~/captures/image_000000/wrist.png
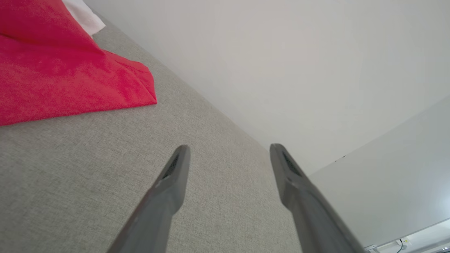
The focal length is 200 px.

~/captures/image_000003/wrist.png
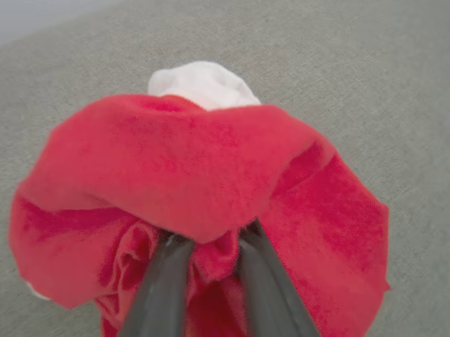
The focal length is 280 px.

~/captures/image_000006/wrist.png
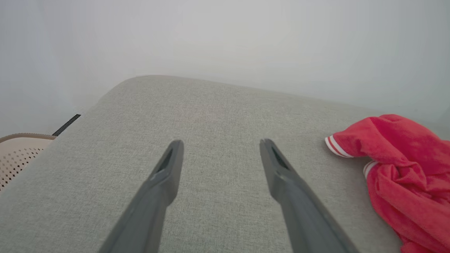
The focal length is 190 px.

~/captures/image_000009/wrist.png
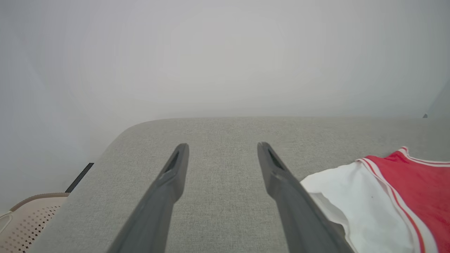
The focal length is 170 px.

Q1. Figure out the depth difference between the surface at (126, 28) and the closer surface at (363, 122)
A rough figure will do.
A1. ~10 cm

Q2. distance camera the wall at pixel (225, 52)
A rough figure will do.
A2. ~48 cm

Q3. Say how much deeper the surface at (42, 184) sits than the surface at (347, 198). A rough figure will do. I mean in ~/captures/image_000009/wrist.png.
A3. ~34 cm

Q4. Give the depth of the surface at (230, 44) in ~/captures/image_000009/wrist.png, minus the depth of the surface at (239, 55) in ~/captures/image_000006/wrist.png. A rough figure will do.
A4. -9 cm

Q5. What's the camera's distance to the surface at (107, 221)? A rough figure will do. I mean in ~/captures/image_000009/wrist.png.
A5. ~22 cm

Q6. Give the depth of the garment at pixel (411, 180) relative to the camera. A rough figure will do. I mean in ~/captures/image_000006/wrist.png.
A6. ~20 cm

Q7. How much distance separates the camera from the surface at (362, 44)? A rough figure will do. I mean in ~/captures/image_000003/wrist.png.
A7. ~29 cm

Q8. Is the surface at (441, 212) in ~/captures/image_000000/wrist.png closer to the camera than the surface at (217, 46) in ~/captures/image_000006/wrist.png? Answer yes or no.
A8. no

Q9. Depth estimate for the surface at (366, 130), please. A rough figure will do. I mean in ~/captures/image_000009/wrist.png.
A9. ~32 cm

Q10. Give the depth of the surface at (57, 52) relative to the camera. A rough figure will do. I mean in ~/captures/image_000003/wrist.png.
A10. ~25 cm

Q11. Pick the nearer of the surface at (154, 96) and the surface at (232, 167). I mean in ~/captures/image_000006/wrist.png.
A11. the surface at (232, 167)

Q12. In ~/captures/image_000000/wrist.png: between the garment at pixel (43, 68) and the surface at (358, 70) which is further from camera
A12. the surface at (358, 70)

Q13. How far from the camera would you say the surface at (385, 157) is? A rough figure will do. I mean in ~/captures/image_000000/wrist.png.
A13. ~87 cm

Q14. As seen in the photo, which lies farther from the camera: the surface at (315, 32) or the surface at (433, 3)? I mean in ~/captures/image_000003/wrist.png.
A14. the surface at (433, 3)

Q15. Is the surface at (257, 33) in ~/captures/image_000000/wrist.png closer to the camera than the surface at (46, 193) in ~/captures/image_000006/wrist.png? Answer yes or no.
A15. no

